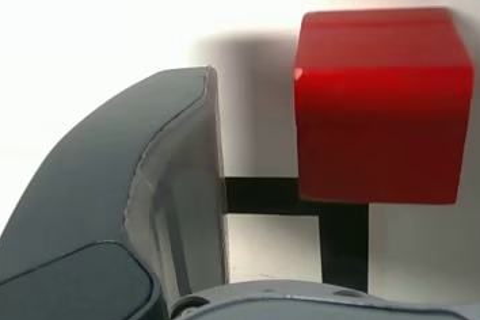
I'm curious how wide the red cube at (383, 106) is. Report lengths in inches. I'd put it at 1.6 in.
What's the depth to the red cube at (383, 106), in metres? I'd estimate 0.124 m.
